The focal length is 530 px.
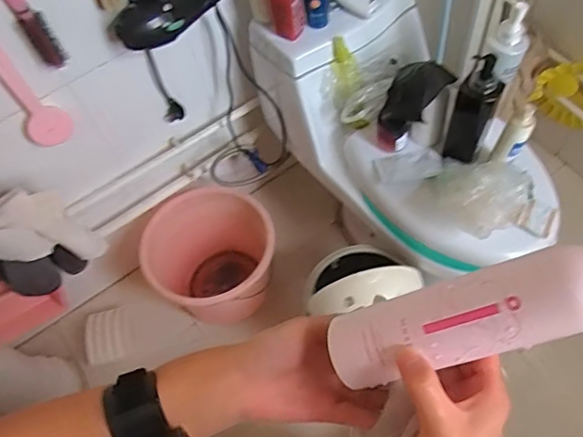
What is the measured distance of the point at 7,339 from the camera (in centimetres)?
125.8

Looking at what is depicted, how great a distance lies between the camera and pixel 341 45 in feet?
3.470

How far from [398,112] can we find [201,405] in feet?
2.671

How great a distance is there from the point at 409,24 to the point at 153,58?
55.0 centimetres

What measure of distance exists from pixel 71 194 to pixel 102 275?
320mm

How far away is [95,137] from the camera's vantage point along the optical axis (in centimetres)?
114.6

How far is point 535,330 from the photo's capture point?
0.984 ft

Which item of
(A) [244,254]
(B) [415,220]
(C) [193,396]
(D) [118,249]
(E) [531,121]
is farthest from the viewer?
(A) [244,254]

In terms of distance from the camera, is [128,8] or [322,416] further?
[128,8]

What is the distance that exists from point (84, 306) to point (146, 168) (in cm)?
46.5

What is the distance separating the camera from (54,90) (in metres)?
0.996

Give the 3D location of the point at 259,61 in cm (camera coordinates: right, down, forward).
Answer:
(-6.7, -33.4, 114.0)

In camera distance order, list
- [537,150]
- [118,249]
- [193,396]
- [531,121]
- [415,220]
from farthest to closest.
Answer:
[537,150], [118,249], [415,220], [531,121], [193,396]

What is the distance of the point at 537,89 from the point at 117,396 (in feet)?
4.509

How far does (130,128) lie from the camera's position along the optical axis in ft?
3.884

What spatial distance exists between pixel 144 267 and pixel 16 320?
30.0 cm

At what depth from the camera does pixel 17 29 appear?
2.826ft

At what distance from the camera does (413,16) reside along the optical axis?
44.91 inches

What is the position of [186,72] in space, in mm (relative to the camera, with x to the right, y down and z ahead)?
(-220, -306, 1134)

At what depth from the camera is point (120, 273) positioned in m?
1.467

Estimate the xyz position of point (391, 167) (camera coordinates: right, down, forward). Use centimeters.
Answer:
(21.3, -10.9, 112.0)

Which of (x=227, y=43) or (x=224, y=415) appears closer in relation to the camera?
(x=224, y=415)
